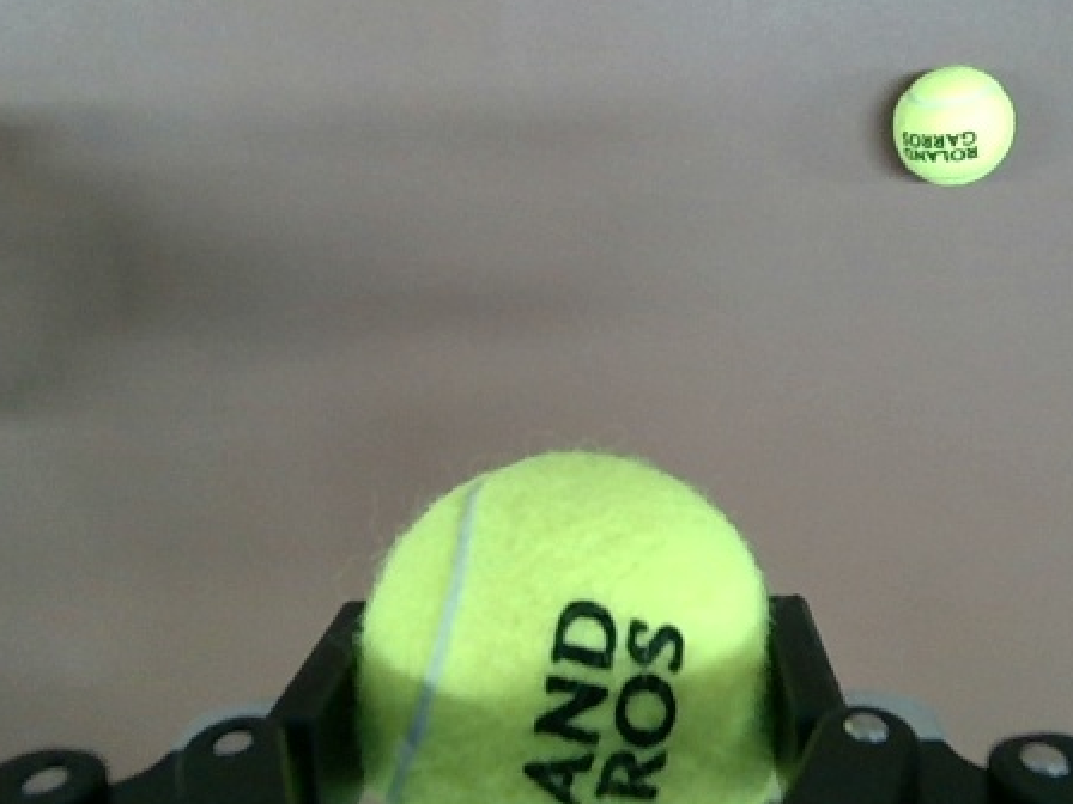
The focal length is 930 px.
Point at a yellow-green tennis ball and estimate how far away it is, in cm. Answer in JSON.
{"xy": [952, 125], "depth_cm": 52.0}
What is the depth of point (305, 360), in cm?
63.8
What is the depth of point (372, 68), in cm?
58.0
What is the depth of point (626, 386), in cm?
63.5
